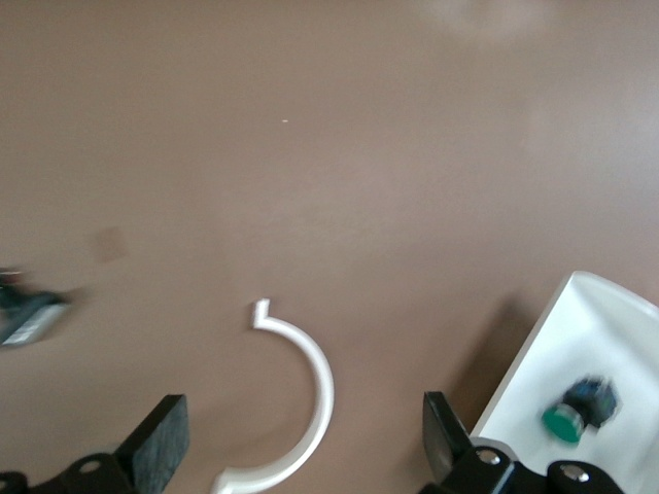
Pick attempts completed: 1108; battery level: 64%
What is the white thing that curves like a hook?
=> A curved white strip or handle-like piece
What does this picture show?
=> Two dark gripper fingers reach over a plain brown surface with a curved white piece, a white open container holding a small green-ended item, and a blurry dark object at the left edge.
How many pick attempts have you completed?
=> I have completed 1108 pick attempts.
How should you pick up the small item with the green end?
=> Reach down into its container from above and grip it gently around its sides, without bumping the walls.
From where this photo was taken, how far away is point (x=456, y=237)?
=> 49.8 centimetres
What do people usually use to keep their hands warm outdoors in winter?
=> Gloves or mittens
